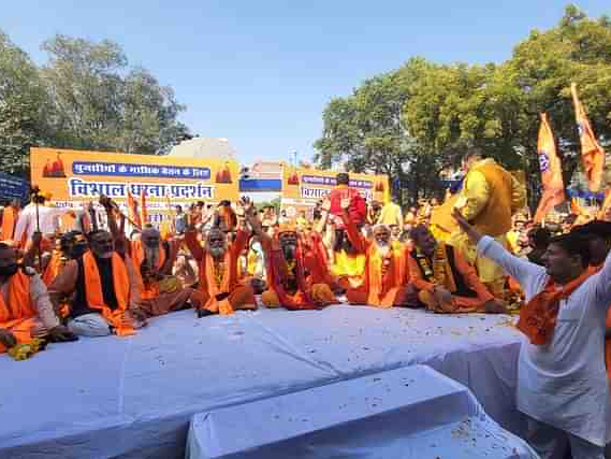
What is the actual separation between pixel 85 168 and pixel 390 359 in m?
9.82

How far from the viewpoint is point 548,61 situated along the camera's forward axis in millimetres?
14035

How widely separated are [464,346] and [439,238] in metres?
2.37

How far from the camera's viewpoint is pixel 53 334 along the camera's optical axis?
3007 millimetres

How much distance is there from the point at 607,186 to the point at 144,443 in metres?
12.1

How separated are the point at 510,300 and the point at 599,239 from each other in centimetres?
223

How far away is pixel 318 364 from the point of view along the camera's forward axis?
96.4 inches

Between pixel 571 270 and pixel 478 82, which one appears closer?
pixel 571 270

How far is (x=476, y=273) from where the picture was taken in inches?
160

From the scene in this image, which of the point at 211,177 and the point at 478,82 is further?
the point at 478,82

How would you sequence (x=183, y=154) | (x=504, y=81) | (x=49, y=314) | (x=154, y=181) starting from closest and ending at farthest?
1. (x=49, y=314)
2. (x=154, y=181)
3. (x=504, y=81)
4. (x=183, y=154)

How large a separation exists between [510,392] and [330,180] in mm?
11669

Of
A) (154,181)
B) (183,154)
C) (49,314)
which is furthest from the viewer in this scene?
(183,154)

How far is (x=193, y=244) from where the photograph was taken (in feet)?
14.3

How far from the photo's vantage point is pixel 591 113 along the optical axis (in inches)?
522

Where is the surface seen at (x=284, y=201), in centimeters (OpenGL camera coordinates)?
(-72, 93, -1303)

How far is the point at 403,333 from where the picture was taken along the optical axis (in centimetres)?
309

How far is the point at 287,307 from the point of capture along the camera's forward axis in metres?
4.17

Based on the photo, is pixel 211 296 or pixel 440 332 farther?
pixel 211 296

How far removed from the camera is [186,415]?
1.90 meters

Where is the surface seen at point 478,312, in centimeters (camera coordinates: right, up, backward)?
(168, -80, -386)

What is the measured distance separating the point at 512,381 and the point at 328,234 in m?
3.40

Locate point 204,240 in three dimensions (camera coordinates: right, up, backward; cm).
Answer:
(-123, -13, -473)
